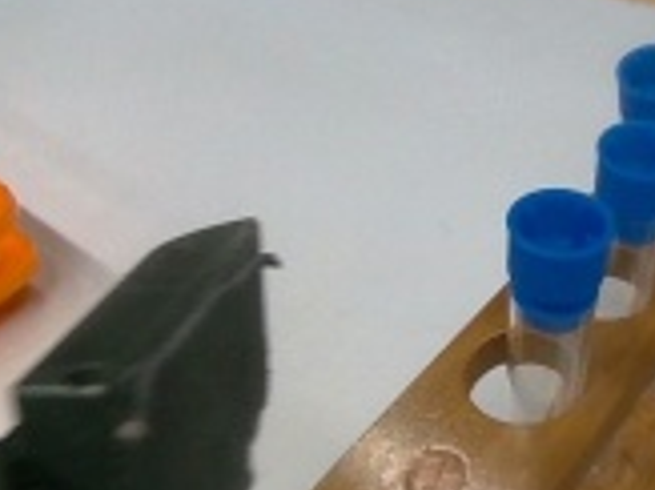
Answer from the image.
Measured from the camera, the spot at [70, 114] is 44.7 cm away.
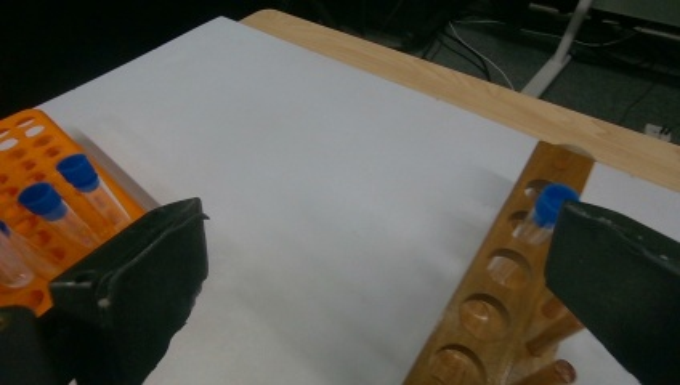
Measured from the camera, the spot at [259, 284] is 27.0 cm away.
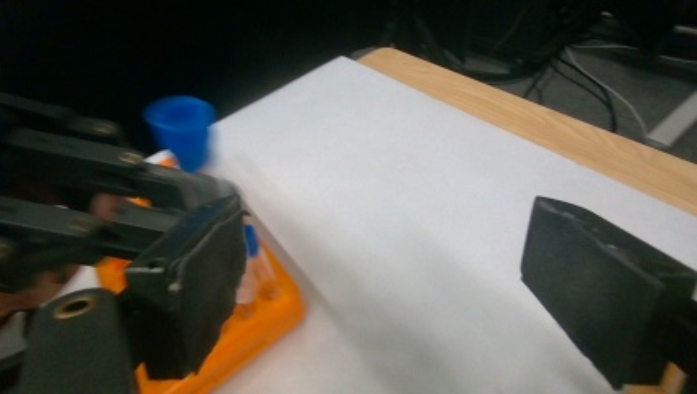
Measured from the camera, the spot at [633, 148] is 40.5 cm away.
